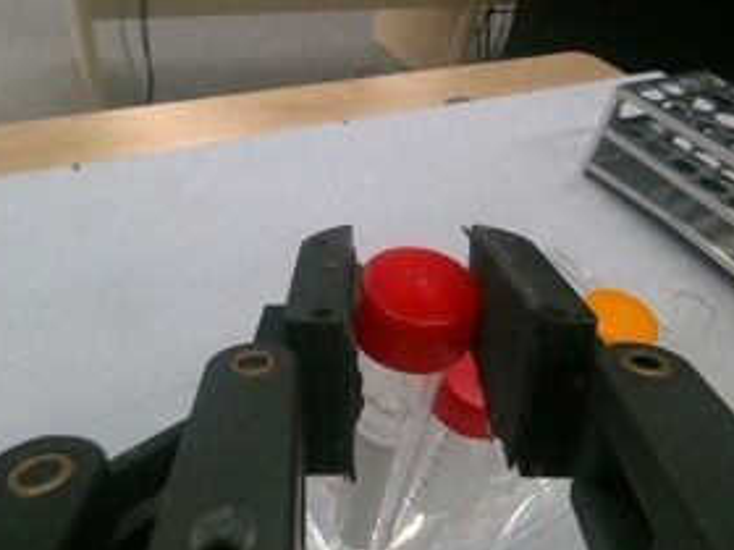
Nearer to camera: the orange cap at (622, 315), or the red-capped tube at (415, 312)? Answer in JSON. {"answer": "red-capped tube"}
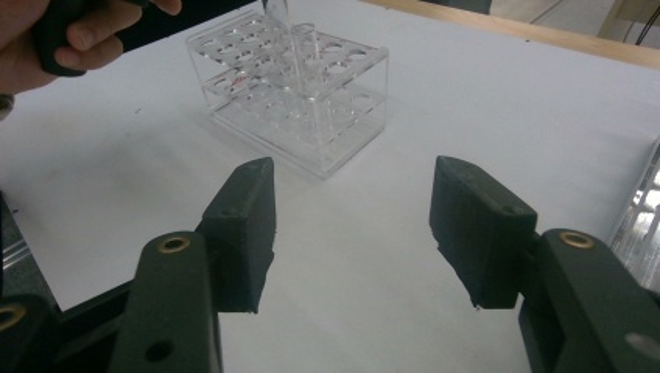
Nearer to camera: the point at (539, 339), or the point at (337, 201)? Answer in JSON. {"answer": "point at (539, 339)"}
